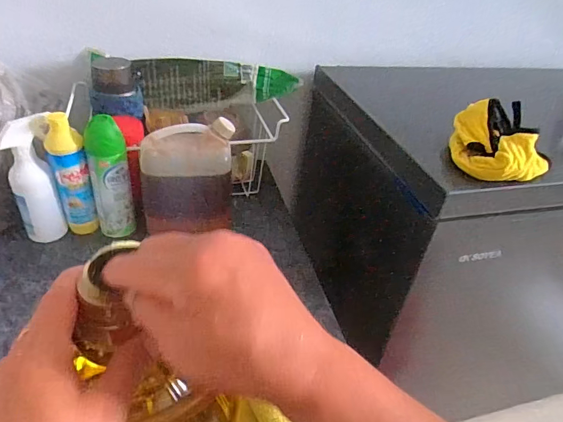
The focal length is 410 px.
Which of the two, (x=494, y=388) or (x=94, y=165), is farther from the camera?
(x=494, y=388)

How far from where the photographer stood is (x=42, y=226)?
740 mm

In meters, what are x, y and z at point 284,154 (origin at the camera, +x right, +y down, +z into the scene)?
(0.009, -0.166, 1.208)

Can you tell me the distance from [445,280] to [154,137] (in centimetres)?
107.3

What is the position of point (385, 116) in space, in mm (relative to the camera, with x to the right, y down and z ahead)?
(327, -296, 1293)

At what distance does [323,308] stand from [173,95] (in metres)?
0.57

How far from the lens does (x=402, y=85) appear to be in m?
1.25

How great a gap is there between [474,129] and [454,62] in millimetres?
693

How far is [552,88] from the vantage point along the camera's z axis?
1.35 metres

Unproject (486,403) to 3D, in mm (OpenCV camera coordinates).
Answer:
(751, 706, 1536)

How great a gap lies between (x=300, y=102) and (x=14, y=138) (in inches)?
28.42

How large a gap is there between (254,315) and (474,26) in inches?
50.43

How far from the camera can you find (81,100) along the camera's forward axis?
0.88m

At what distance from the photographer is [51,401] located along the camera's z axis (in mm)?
184

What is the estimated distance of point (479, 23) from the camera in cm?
117.2

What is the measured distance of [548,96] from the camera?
1.37m

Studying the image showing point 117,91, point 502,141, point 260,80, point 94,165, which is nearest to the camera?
point 502,141

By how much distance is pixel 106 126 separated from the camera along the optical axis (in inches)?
26.87

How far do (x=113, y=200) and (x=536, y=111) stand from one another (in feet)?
4.46

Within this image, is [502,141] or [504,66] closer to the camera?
[502,141]

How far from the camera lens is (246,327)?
0.18m

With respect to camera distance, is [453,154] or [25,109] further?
[25,109]

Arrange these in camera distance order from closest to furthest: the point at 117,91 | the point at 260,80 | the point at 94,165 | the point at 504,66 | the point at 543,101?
the point at 94,165
the point at 117,91
the point at 260,80
the point at 504,66
the point at 543,101
